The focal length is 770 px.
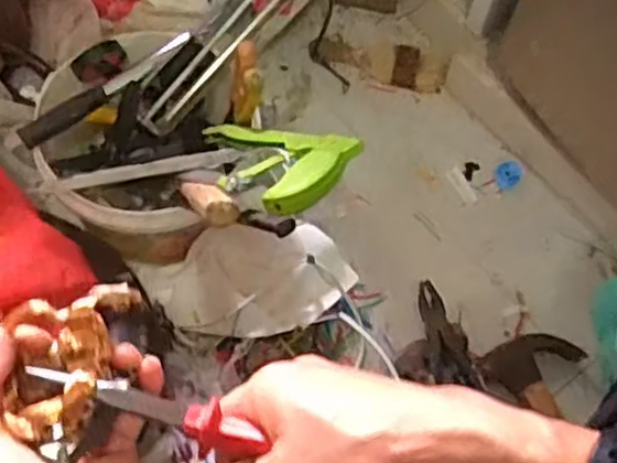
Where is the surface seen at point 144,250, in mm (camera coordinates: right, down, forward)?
(-181, 21, 851)

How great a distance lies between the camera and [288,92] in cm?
99.3

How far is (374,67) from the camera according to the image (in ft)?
3.376

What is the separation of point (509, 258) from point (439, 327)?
0.508 ft

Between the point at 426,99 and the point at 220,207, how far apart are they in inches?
19.03

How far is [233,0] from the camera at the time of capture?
836mm

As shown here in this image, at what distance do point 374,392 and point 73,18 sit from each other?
665 mm

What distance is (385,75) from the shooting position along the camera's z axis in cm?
102.7

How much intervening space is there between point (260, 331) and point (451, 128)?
1.252ft

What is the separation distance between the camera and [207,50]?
837 mm

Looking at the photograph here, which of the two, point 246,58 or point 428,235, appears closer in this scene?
point 246,58

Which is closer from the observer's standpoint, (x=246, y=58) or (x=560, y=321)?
(x=246, y=58)

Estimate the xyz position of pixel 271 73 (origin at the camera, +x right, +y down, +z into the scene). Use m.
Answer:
(-0.049, -0.208, 1.015)

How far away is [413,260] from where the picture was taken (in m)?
0.915

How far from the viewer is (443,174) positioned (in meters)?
0.967

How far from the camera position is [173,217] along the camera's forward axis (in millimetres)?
764

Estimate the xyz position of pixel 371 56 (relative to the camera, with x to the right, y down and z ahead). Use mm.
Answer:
(84, -234, 1034)

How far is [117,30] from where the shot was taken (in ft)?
2.908

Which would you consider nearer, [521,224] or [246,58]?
[246,58]

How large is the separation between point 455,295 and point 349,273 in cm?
14.3

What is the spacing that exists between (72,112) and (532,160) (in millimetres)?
554
